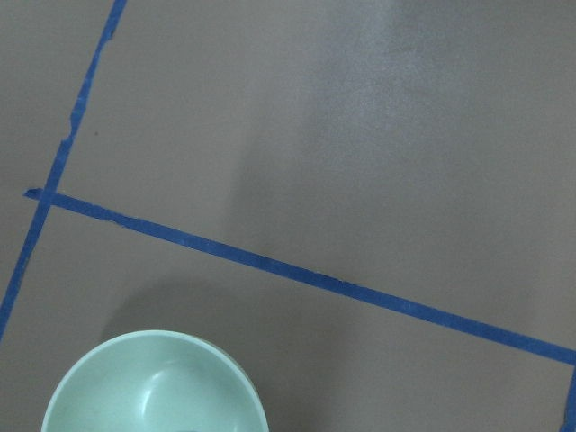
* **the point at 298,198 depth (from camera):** 0.303 m.
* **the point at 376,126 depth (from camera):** 0.305 m.
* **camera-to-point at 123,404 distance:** 0.282 m.
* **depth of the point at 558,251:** 0.288 m.
